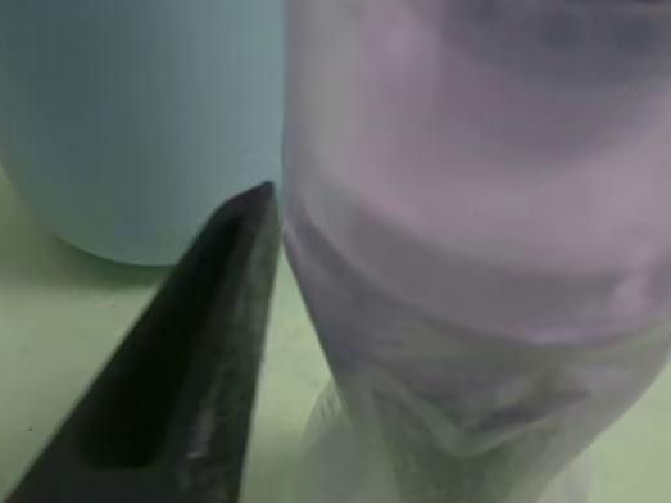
Looking at the spot at <466, 270> and the spot at <9, 104>, what sits nearer the lens is the spot at <466, 270>.
The spot at <277, 306> sits 19.5 cm from the camera.
In terms of distance to the camera, between the spot at <258, 442> and the spot at <169, 380> the larger belongs to the spot at <258, 442>.
The distance from the camera to the spot at <212, 153> is 16.9 cm.
The distance of the spot at <217, 185> from the spot at <169, 380> is about 9.5 cm.
The camera depth at the spot at <217, 185> is 17.8 cm.
